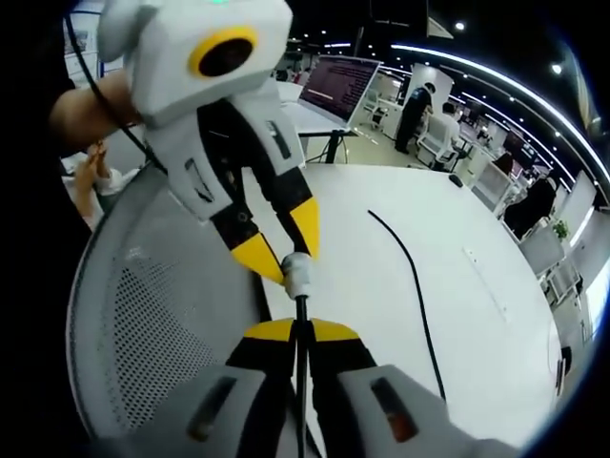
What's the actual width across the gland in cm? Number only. 1.6
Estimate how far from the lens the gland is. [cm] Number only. 12.1
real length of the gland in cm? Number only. 2.9
